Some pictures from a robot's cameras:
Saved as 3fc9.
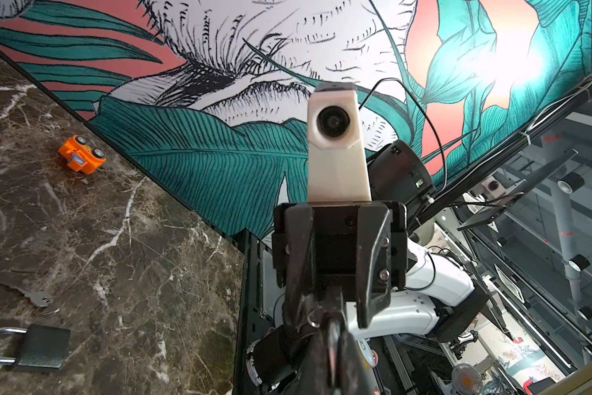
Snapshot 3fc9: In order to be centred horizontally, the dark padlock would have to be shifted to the right.
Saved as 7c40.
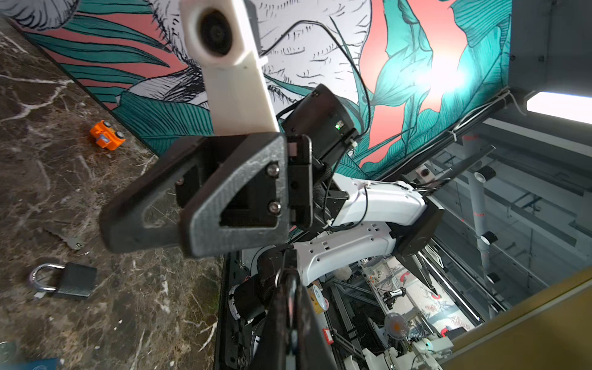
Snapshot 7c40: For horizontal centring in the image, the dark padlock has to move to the right.
